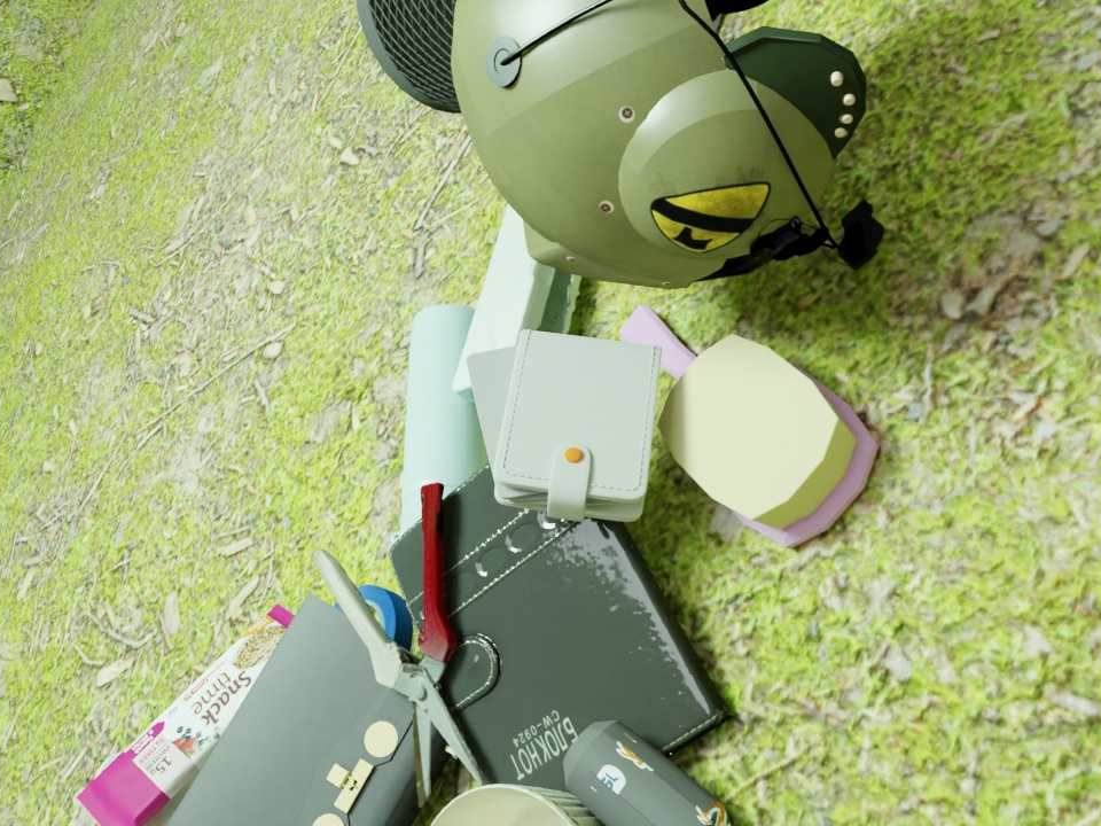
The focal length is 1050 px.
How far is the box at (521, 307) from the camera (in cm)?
78.4
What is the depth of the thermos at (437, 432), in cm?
78.0
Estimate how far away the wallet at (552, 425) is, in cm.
61.5
